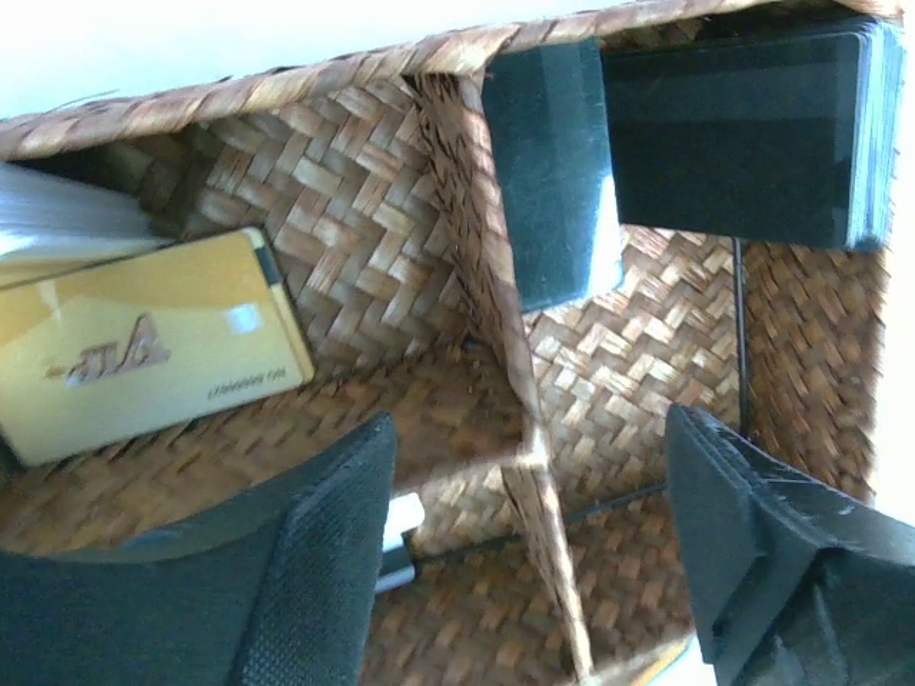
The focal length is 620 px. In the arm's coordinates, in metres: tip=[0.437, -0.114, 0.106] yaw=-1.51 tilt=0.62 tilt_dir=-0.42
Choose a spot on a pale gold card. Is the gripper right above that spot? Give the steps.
Pale gold card: pixel (117, 349)
Where the gripper would land: (532, 414)
Gap right in the picture ~ -0.108 m
Gap up in the picture ~ 0.004 m
Picture right, in the arm's axes = (cos(yaw), sin(yaw)) = (cos(-1.51), sin(-1.51)) = (0.061, -0.998)
Picture up, in the arm's axes = (-sin(yaw), cos(yaw)) = (0.998, 0.061)
Move = gap right * picture right + gap up * picture up = -0.108 * (0.061, -0.998) + 0.004 * (0.998, 0.061) = (-0.003, 0.108) m
Goal = tip + move = (0.437, -0.114) + (-0.003, 0.108) = (0.434, -0.006) m
Distance to move = sqrt((-0.003)**2 + 0.108**2) = 0.108 m
Lined up (within 0.02 m)? 0.108 >= 0.02, so no
